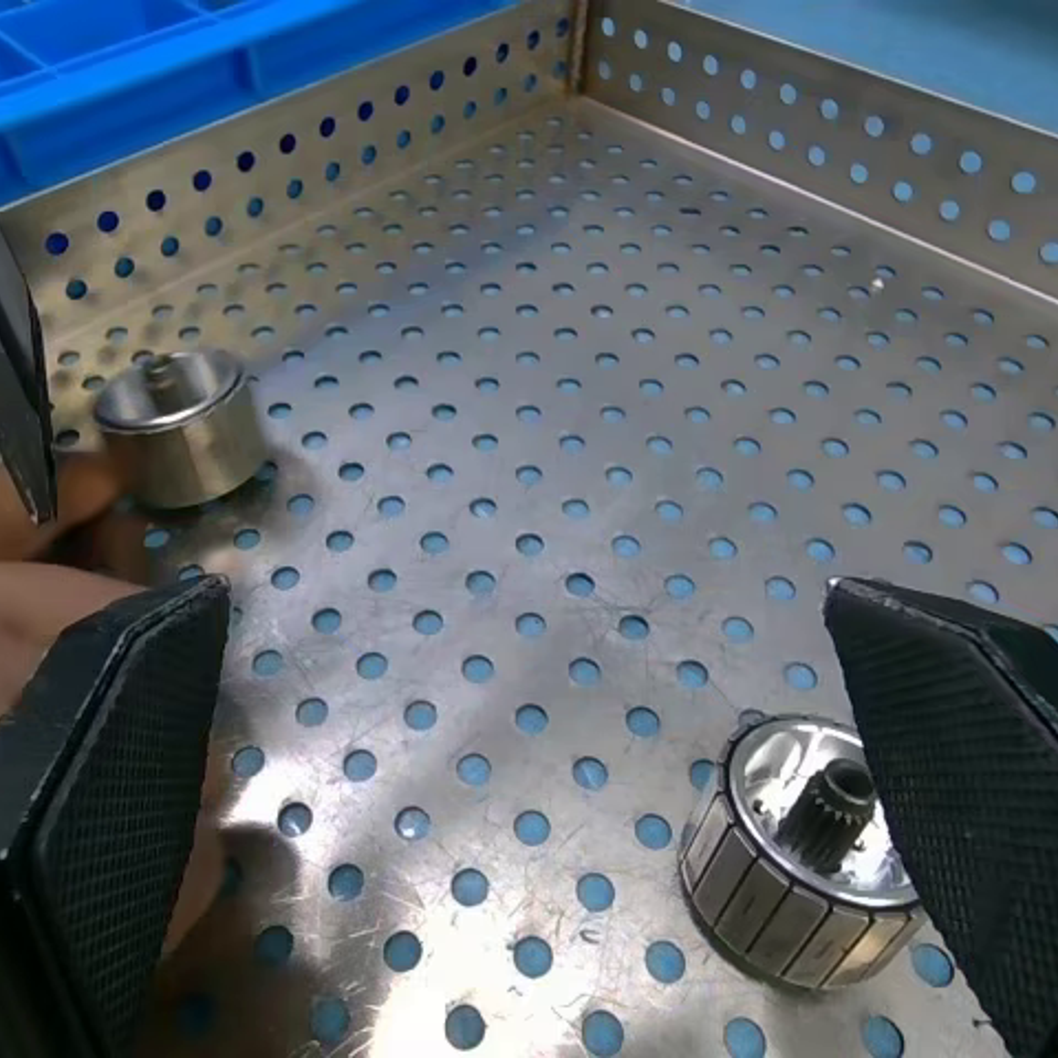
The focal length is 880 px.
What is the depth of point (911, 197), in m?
0.260
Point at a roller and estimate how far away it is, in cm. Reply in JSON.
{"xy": [179, 422], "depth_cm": 18.6}
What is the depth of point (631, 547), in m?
0.198
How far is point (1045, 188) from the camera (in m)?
0.235
